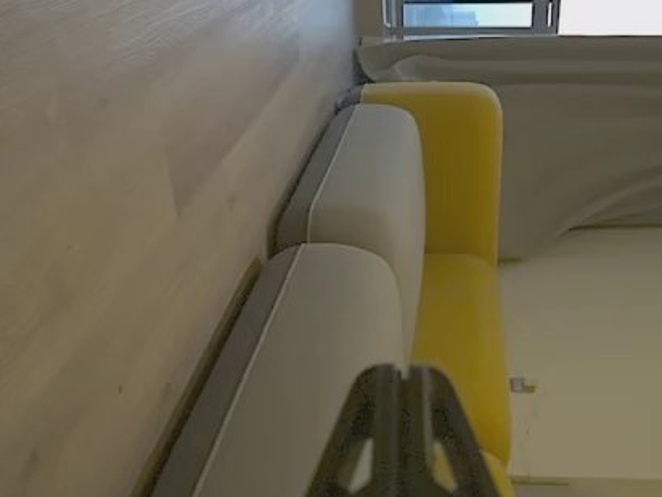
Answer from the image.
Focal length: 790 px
**Depth of the surface at (653,123) from the viewer?
(A) 12.2 feet (B) 7.1 feet**
A

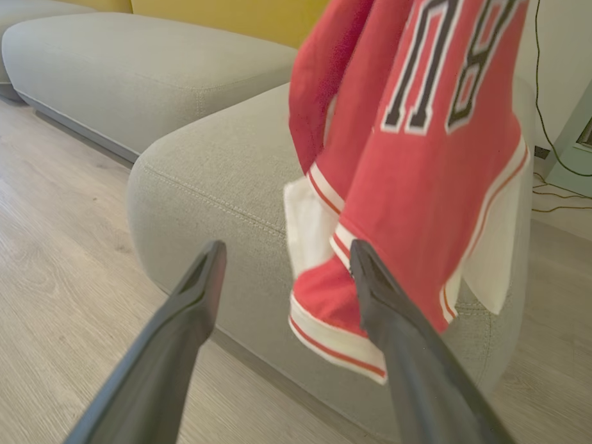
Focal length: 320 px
**Depth of the surface at (277,156) from the viewer?
(A) 0.7 feet (B) 0.4 feet (C) 1.4 feet (D) 0.2 feet**
C

